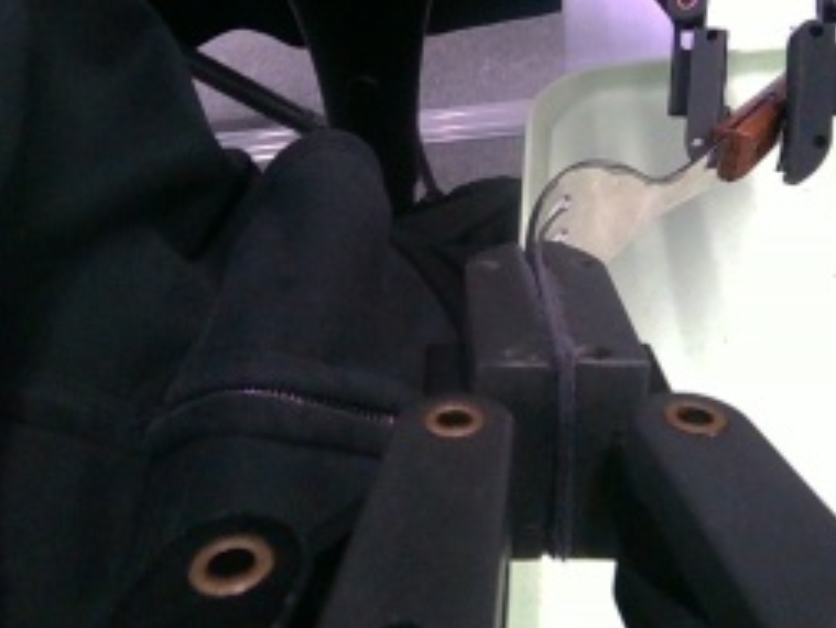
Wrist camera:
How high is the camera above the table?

about 21.1cm

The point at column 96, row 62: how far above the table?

about 8.7cm

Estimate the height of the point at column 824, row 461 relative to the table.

about 0.0cm

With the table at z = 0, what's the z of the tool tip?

about 12.2cm

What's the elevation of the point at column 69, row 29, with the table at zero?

about 10.1cm

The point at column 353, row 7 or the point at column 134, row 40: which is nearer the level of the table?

the point at column 353, row 7

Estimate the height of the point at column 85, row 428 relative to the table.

about 1.5cm

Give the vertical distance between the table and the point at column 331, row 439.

about 3.4cm

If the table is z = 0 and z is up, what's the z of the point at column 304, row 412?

about 3.9cm

